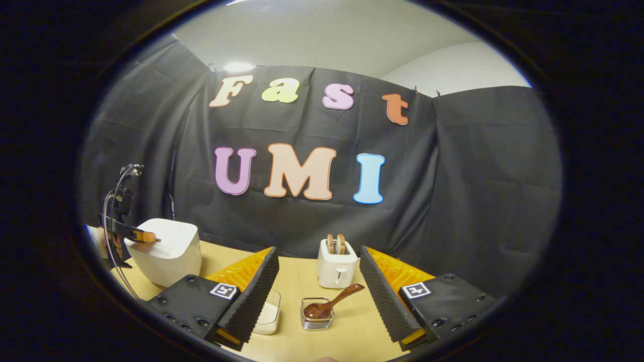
Input: What is the distance between the surface at (422, 115) and the surface at (333, 186), measured point to point? Give it in mm. Return JSON.
Output: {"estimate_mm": 1010}
Input: From this vantage point, how far off is the surface at (405, 146)? Give it in mm. Return JSON.
Output: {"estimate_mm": 955}
Input: Estimate the real-world distance between the surface at (405, 146) and the surface at (210, 89). Give it in mm. Return JSON.
Output: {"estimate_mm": 1489}
Input: Does the surface at (210, 89) appear deeper in the image than the surface at (422, 115)? Return JSON.
Output: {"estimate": false}
